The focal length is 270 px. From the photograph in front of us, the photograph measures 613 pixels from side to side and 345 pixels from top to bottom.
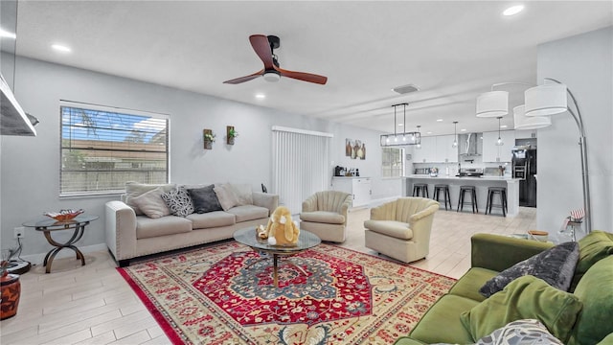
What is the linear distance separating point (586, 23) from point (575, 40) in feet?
0.88

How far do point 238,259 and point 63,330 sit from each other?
1.75m

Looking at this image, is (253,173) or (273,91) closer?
(273,91)

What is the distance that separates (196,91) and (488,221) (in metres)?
6.55

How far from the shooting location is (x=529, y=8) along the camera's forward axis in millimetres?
2289

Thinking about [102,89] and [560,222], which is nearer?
[560,222]

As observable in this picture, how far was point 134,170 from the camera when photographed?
4.32m

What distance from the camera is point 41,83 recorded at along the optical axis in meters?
3.49

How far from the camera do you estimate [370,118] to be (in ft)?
23.5

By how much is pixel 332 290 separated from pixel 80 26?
353 cm

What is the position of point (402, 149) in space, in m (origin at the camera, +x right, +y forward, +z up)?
(3.78, 10.67, 0.88)

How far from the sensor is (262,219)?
464cm

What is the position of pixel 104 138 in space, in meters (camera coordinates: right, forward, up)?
(-3.00, 4.04, 0.51)

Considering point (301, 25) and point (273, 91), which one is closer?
point (301, 25)

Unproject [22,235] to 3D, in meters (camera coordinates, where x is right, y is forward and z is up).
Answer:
(-3.51, 3.36, -0.78)

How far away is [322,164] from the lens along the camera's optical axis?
727 cm

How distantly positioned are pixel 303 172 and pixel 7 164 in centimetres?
495

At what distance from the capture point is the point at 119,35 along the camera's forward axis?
2812 millimetres

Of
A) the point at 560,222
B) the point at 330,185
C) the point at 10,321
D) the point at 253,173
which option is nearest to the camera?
the point at 10,321

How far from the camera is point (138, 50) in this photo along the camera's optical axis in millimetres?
3152

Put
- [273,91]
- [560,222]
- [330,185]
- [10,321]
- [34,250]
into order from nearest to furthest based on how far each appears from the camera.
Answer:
[10,321], [560,222], [34,250], [273,91], [330,185]

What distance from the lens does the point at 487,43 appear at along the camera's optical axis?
2.94 meters

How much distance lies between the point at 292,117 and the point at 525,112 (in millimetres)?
4704
